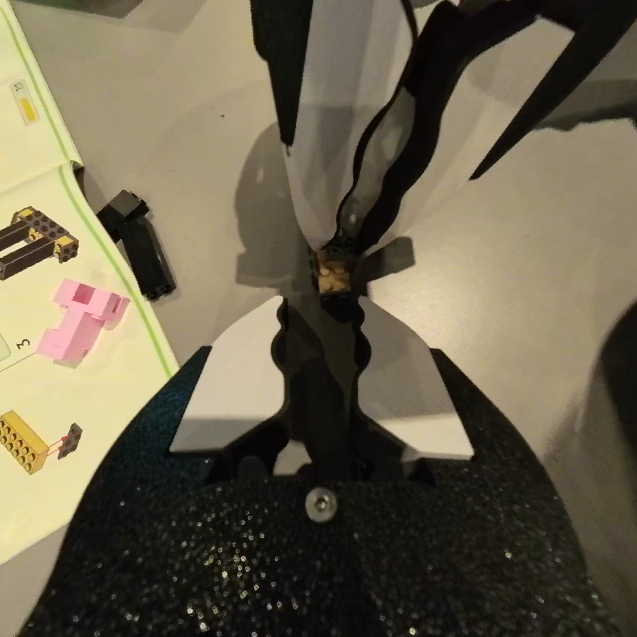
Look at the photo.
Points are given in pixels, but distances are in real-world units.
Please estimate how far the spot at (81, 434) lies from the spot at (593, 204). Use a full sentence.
The straight-line distance between the spot at (81, 434) and the spot at (593, 204) is 310 mm.
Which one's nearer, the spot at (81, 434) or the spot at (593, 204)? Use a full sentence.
Of the spot at (81, 434) and the spot at (593, 204), nearest the camera position is the spot at (81, 434).
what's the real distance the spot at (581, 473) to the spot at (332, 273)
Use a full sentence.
The real-world distance between the spot at (581, 473) and the spot at (332, 273) is approximately 149 mm.
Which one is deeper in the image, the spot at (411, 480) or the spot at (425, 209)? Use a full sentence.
When the spot at (425, 209) and the spot at (411, 480) are compared by camera distance, the farther is the spot at (425, 209).
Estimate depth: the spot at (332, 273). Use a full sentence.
Looking through the camera, the spot at (332, 273) is about 137 mm away.
